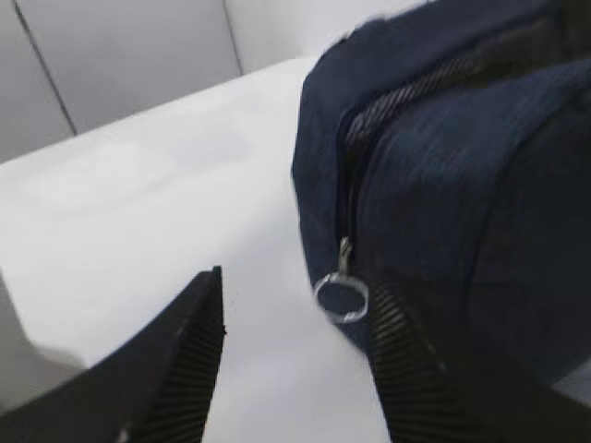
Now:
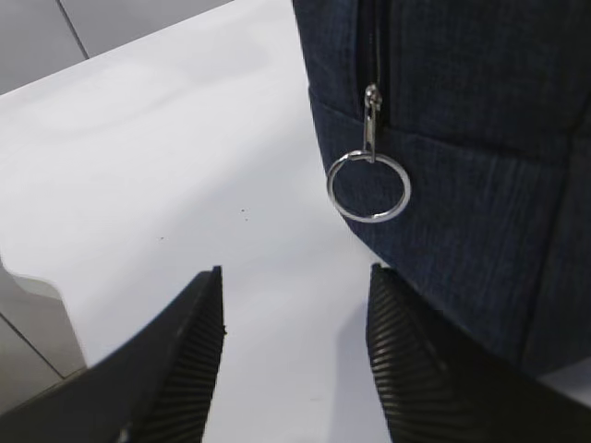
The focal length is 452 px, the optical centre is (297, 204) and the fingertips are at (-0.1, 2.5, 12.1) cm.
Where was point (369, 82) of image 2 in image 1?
[343, 235]
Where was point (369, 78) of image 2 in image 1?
[343, 233]
